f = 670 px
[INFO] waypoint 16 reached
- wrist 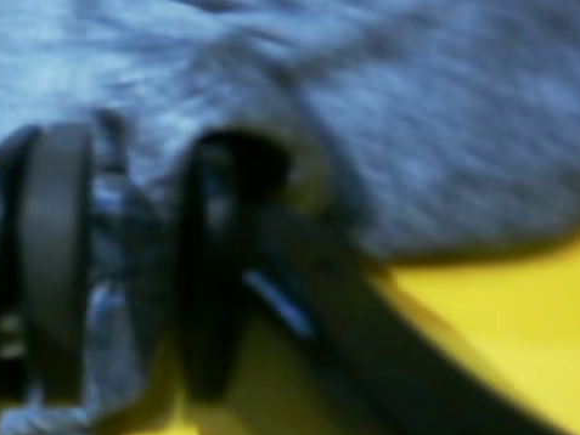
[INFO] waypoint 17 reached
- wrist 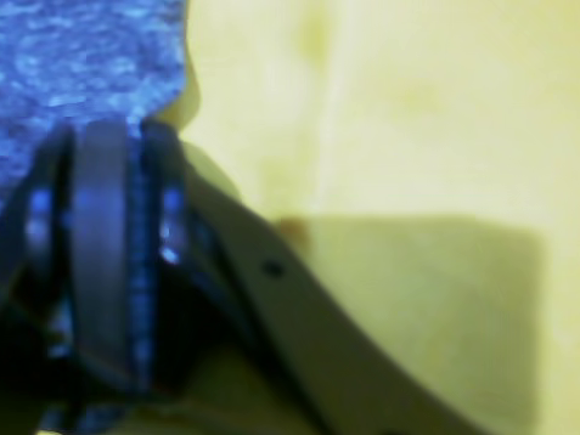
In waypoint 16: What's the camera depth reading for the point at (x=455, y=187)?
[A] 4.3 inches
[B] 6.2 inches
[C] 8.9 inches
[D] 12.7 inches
A
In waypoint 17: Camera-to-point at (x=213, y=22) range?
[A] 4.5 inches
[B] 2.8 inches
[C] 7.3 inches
A
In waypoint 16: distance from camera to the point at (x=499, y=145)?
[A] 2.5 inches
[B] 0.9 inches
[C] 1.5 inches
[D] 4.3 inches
D
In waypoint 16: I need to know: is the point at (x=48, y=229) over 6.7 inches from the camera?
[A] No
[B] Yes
A
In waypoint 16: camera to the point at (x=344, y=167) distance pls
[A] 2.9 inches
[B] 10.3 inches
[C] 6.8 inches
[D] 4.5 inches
D
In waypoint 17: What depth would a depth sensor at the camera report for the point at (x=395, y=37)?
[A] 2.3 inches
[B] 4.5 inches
B
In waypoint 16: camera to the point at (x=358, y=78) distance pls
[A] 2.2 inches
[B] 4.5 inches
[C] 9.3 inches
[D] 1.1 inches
B
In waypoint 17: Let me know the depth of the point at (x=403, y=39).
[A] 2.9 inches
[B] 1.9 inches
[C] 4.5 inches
C
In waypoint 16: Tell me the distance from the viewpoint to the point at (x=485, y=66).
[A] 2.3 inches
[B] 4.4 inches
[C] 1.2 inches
B
